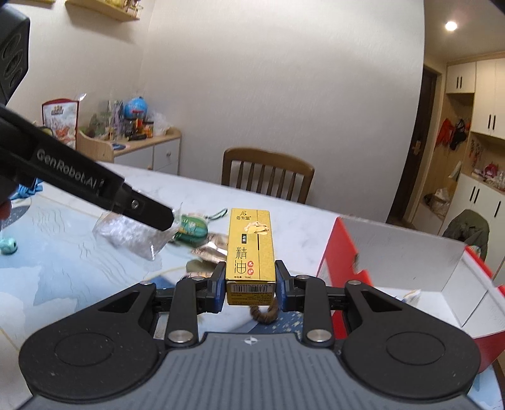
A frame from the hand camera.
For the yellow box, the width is 0.028 meters.
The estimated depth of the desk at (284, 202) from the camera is 0.608 meters.
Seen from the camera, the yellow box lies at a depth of 0.140 meters.
